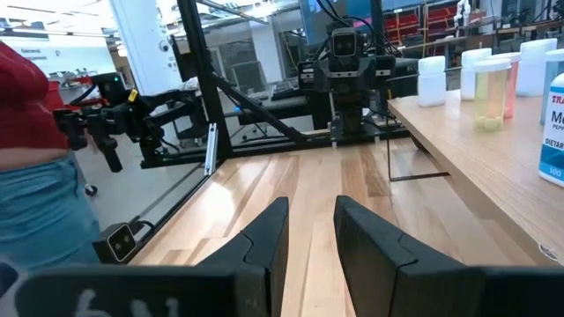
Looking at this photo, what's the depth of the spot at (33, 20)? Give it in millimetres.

The range from the camera to the spot at (33, 20) is 3215 millimetres.

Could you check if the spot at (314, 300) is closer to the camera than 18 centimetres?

No.

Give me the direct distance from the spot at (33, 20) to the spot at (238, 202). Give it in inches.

The distance separating the spot at (33, 20) and the spot at (238, 202) is roughly 165.3 inches.

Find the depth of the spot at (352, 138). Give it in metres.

The distance between the lens and the spot at (352, 138) is 0.721 metres.

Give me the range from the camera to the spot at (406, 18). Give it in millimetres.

The spot at (406, 18) appears at a camera distance of 4370 millimetres.

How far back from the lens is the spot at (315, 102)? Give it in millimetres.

The spot at (315, 102) sits 1122 millimetres from the camera.

